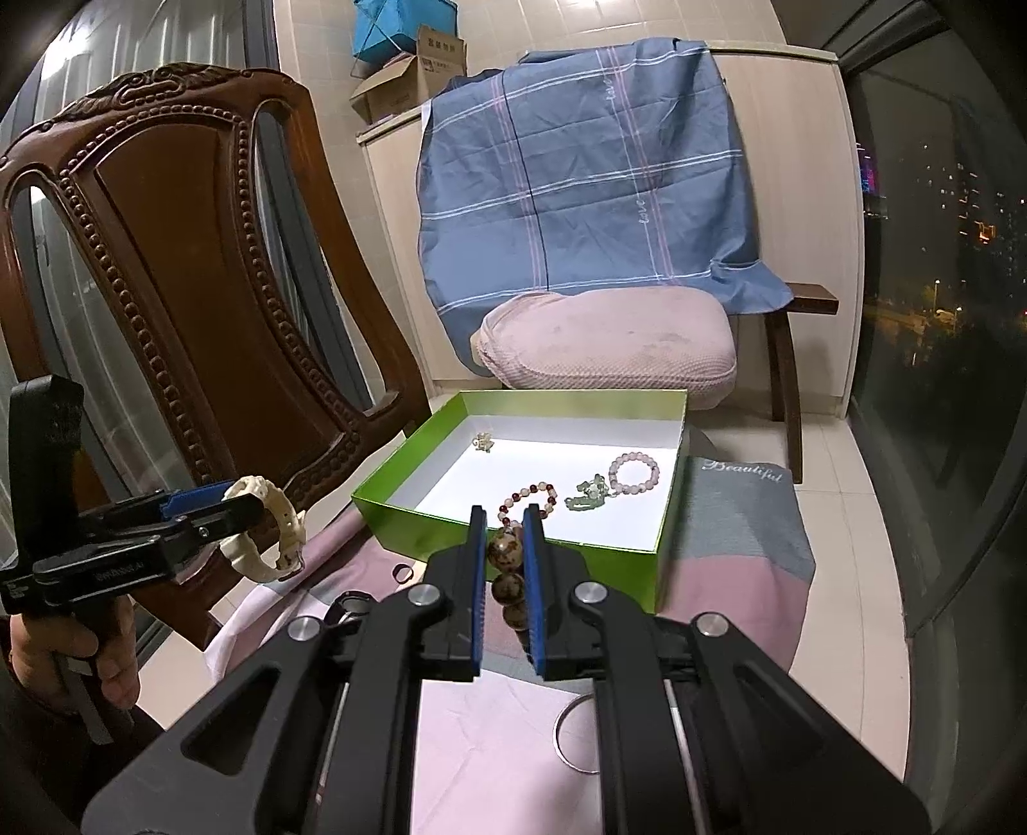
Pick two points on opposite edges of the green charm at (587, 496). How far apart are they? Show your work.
True span ≈ 4.3 cm
Edge pixels: (568, 508), (606, 485)
Span in pixels = sqrt((606 - 568)^2 + (508 - 485)^2) = 44 px
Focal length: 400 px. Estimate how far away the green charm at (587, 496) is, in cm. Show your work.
Depth = focal length * true span / span in pixels = 400 * 4.3 / 44 = 39.1 cm
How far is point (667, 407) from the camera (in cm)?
37.1
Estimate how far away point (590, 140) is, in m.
0.831
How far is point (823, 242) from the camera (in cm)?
71.4
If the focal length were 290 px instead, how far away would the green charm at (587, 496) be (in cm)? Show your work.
Depth = focal length * true span / span in pixels = 290 * 4.3 / 44 = 28.3 cm
